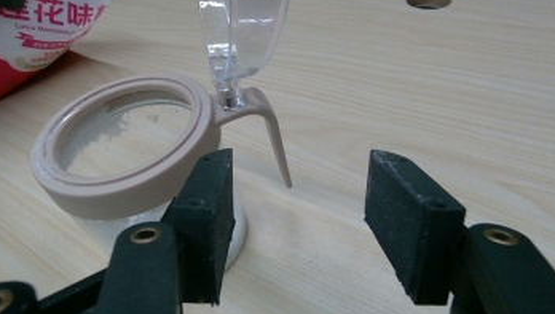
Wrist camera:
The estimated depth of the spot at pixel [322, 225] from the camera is 211 mm.
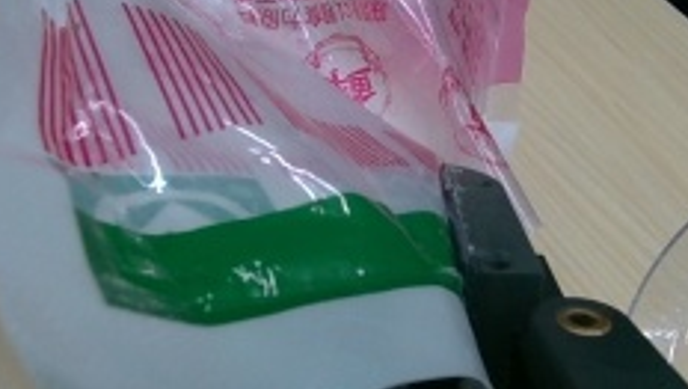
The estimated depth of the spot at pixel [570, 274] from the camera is 304 mm.
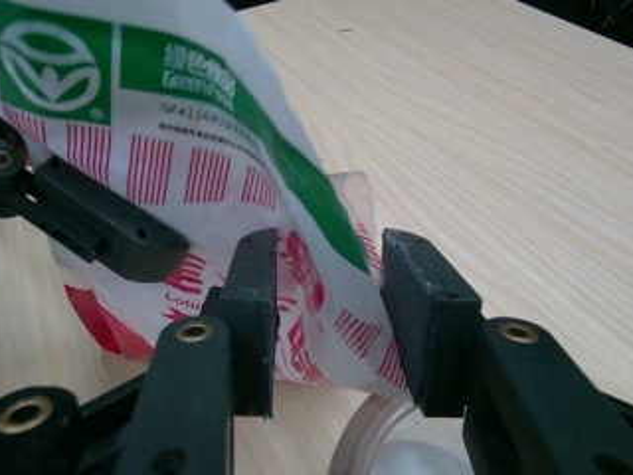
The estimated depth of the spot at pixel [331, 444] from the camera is 196 mm.
